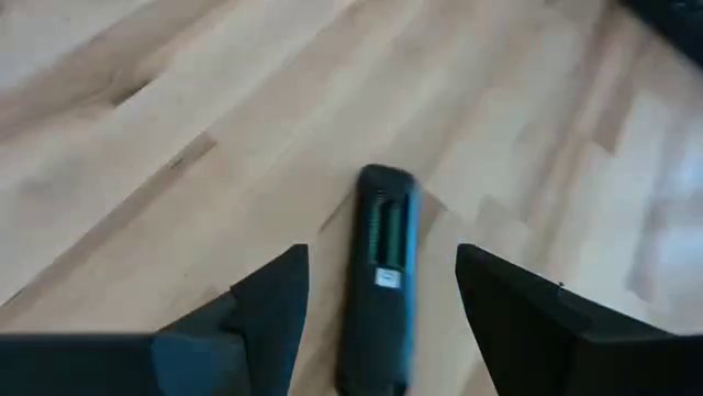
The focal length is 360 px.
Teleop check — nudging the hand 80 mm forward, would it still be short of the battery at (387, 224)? Yes.
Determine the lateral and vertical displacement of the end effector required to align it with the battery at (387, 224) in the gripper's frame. Right 9 mm, down 32 mm.
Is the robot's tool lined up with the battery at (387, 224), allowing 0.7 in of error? No.
